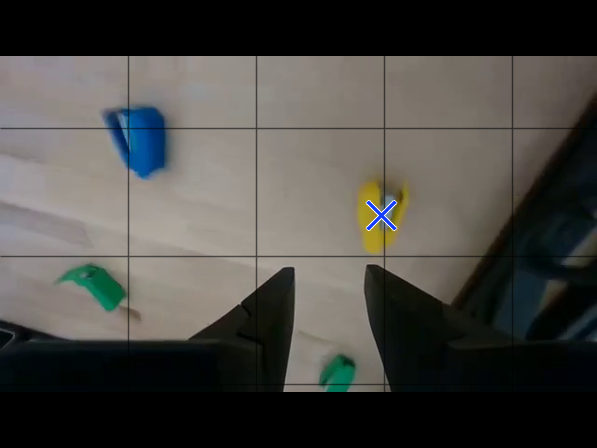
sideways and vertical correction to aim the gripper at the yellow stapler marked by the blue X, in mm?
35 mm to the right and 3 mm up.
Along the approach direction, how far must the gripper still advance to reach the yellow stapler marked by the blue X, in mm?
63 mm.
